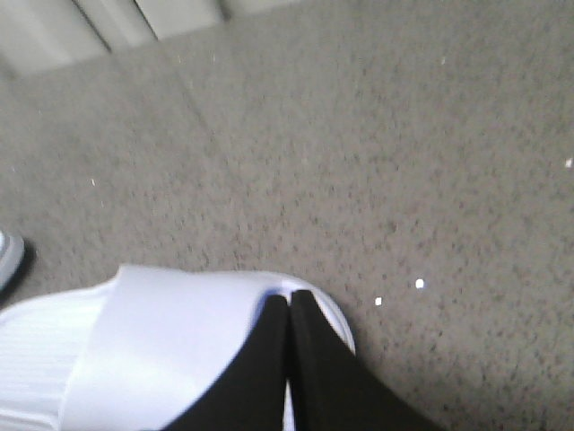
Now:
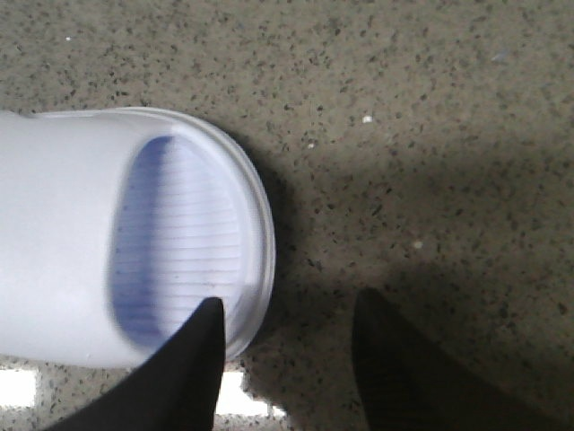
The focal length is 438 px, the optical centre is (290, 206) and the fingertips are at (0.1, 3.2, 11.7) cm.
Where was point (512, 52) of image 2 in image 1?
[520, 243]
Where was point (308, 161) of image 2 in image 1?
[377, 312]
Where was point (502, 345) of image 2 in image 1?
out of view
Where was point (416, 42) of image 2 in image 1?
[450, 236]
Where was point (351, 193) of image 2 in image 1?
[411, 335]
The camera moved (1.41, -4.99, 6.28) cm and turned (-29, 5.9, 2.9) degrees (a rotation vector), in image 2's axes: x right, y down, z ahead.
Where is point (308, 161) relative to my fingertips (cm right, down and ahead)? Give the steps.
Match in image 1: (377, 312)
Lens distortion: small
Without the rotation = (377, 312) rotated by (29, -5.9, -2.9) degrees = (330, 82)
Disparity in y = 82 − 161 = -79 px
Pixels from centre = 82 − 206 = -124 px
Depth = (focal length × move down − pixels from centre × move ahead) ÷ disparity = (438 × (-4.99) − (-124) × 6.28) ÷ (-79) = (-2185.62 − (-778.72)) ÷ (-79) = -1406.9 ÷ (-79) = 17.8 cm
Right of the camera = (x − centre x) × depth ÷ focal length = (308 − 290) × 17.8 ÷ 438 = 0.7 cm
Down from the camera = (y − centre y) × depth ÷ focal length = (161 − 206) × 17.8 ÷ 438 = -1.8 cm
Offset = (right, down, depth) − fingertips = (0.7, -1.8, 17.8) − (0.1, 3.2, 11.7) = (0.6, -5.0, 6.1) cm
Between the fingers? no
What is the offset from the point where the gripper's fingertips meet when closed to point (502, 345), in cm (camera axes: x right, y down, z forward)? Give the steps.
Match in image 1: out of view, so can't triangulate
Depth ≈ 14.5 cm
Right of the camera ≈ 6.9 cm
Down from the camera ≈ 4.5 cm
Offset = (right, down, depth) − fingertips = (6.9, 4.5, 14.5) − (0.1, 3.2, 11.7) = (6.8, 1.3, 2.8) cm
Between the fingers? no
